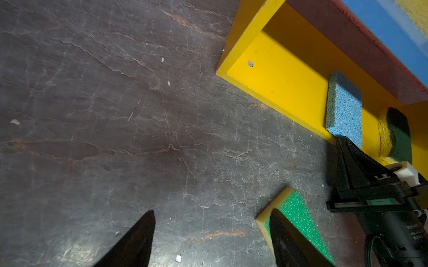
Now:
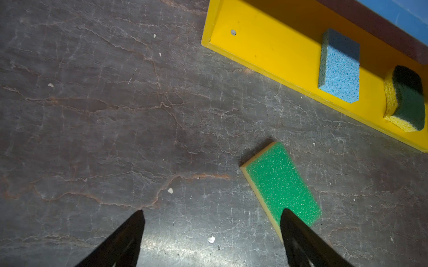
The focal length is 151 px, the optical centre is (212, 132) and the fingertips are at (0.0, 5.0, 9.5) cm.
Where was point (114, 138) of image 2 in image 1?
[107, 195]
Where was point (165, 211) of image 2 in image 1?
out of view
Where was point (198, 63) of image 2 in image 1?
[211, 96]
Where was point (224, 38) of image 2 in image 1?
[241, 70]
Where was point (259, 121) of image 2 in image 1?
[274, 163]
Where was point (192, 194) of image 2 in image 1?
[204, 259]
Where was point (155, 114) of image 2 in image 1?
[161, 159]
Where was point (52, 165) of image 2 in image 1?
[11, 244]
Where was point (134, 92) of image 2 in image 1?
[135, 131]
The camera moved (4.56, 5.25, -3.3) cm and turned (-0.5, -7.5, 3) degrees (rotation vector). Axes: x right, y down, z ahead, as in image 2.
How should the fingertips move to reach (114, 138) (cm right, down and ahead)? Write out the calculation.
In image 1: (107, 195)
Lens distortion: small
Corrected for the turn = (107, 195) rotated by (0.5, 7.5, -3) degrees = (137, 193)
Shift in y = 193 - 138 = 55 px
Pixels from centre = 193 - 132 = 61 px
Depth = (focal length * move down - pixels from centre * move ahead) / shift = (151 * 5.25 - 61 * (-3.3)) / 55 = (792.75 - (-201.3)) / 55 = 994.05 / 55 = 18.1 cm
Right of the camera = (x - centre x) * depth / focal length = (114 - 212) * 18.1 / 151 = -11.7 cm
Down from the camera = (y - centre y) * depth / focal length = (138 - 132) * 18.1 / 151 = 0.7 cm
Offset = (right, down, depth) - fingertips = (-11.7, 0.7, 18.1) - (0.0, 5.0, 9.5) = (-11.7, -4.3, 8.6) cm
If I closed now, would that point be between the fingertips? no
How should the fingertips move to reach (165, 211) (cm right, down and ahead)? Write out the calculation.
In image 1: out of view, so can't triangulate
Estimated depth: about 18.7 cm
Right of the camera: about -5.9 cm
Down from the camera: about 9.3 cm
Offset = (right, down, depth) - fingertips = (-5.9, 9.3, 18.7) - (0.0, 5.0, 9.5) = (-5.9, 4.3, 9.2) cm
If I closed now, would that point be between the fingertips? no
